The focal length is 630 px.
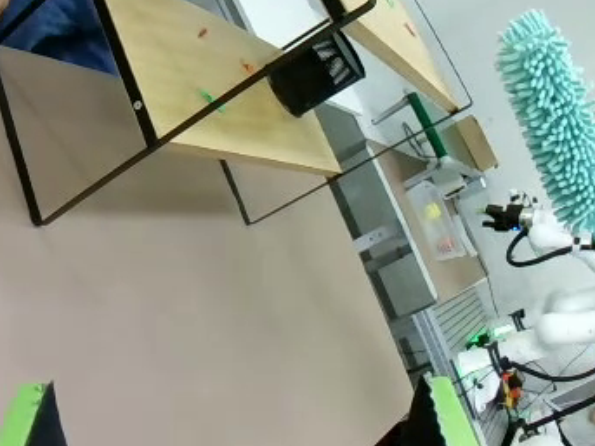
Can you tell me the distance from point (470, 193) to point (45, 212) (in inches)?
104.17

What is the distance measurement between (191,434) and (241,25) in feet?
3.171

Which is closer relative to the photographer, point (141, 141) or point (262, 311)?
point (141, 141)

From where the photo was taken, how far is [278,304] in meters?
0.880

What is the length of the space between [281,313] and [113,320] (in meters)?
0.330

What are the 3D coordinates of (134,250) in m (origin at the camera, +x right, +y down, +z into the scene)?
(-0.174, 0.030, 0.657)

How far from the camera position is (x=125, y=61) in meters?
0.493

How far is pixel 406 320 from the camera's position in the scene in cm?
221.3

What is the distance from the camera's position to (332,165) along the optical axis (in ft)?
2.695

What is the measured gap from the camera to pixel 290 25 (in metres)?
1.580

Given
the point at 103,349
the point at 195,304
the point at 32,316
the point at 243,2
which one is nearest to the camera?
the point at 32,316

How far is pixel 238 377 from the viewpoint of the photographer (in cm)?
72.0

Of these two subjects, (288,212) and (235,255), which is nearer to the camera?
(235,255)

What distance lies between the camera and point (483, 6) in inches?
141.46

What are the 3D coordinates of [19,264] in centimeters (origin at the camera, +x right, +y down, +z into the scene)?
(-23.9, 3.7, 50.7)

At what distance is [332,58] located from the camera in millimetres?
769

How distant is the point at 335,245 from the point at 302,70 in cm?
45.7

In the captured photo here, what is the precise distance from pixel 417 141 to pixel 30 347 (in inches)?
78.56

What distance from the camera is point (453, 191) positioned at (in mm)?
2693

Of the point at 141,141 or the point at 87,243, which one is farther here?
the point at 141,141

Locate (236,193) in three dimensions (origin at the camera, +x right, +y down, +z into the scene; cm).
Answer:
(-8.8, -4.3, 91.3)

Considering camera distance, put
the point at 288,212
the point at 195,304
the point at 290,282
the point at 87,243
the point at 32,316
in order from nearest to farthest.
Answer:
the point at 32,316
the point at 87,243
the point at 195,304
the point at 290,282
the point at 288,212

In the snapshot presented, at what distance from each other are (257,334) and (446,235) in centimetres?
172.8
